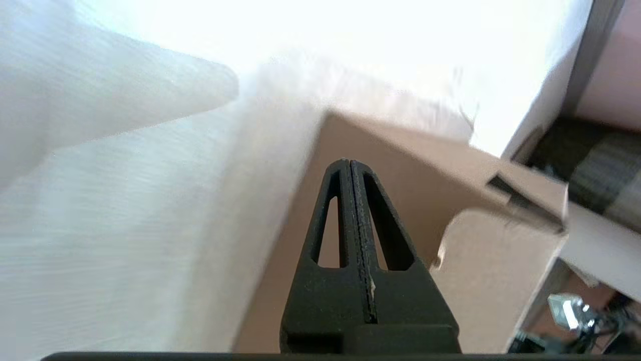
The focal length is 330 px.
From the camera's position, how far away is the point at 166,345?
204mm

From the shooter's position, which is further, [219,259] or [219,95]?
[219,259]

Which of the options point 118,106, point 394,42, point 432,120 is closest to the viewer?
point 118,106

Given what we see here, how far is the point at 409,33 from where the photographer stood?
0.23 m

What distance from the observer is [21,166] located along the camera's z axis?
0.334 feet

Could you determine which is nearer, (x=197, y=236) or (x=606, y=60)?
(x=197, y=236)

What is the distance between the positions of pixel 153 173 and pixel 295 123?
0.261 feet

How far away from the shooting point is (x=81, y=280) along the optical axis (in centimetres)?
13.8

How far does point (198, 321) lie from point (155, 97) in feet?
0.51

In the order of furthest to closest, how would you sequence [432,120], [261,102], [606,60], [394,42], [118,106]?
[606,60] → [432,120] → [394,42] → [261,102] → [118,106]

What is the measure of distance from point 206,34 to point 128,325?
0.494 ft

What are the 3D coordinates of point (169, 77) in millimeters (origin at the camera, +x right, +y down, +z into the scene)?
(-56, -40, 121)

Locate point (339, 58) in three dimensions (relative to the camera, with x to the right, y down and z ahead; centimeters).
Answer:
(1.2, -7.3, 18.8)

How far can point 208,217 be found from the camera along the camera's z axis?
173 mm

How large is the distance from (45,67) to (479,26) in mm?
327

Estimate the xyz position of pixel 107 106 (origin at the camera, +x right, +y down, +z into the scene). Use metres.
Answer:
(-0.072, -0.027, 0.111)

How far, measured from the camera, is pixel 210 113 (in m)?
0.14

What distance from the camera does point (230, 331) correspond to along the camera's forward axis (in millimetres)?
251

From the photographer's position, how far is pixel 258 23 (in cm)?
13.8

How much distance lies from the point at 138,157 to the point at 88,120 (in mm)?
23

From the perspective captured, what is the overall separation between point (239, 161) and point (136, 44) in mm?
73

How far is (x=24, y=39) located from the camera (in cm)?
8.8

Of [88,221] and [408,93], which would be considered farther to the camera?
[408,93]
